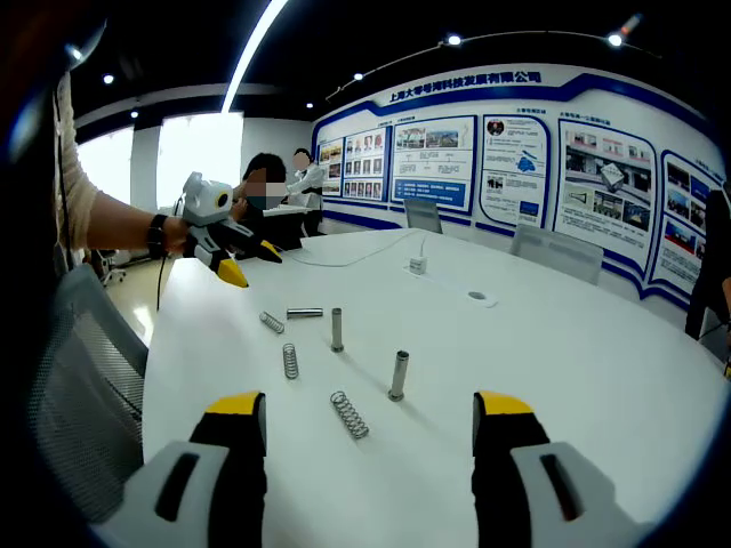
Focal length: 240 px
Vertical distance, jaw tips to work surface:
3.6 inches.
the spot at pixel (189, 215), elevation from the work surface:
6.7 inches.
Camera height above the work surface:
7.7 inches.
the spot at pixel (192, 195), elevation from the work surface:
7.8 inches.
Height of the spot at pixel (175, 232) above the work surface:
5.8 inches.
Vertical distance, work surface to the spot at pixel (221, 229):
5.4 inches.
